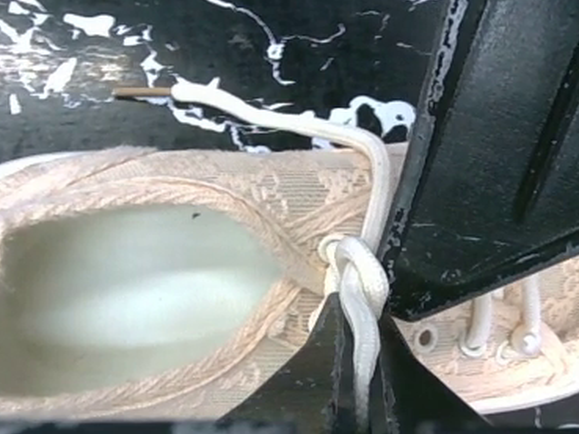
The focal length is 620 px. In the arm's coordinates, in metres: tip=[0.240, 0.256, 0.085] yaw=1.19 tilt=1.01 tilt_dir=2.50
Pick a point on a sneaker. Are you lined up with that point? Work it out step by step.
Sneaker: pixel (123, 281)
Going straight down, the gripper lands at: (286, 313)
Gap right in the image ≈ -0.053 m
Gap up in the image ≈ 0.010 m
Image right, in the arm's axes = (cos(yaw), sin(yaw)) = (cos(1.19), sin(1.19)) = (0.372, 0.928)
Image up, in the arm's axes = (-sin(yaw), cos(yaw)) = (-0.928, 0.372)
Move = gap right × image right + gap up × image up = -0.053 × (0.372, 0.928) + 0.010 × (-0.928, 0.372) = (-0.029, -0.045) m
Goal = tip + move = (0.240, 0.256) + (-0.029, -0.045) = (0.211, 0.211) m
Length of the move = √((-0.029)² + (-0.045)²) = 0.054 m
Lined up (within 0.02 m)? 0.054 ≥ 0.02, so no
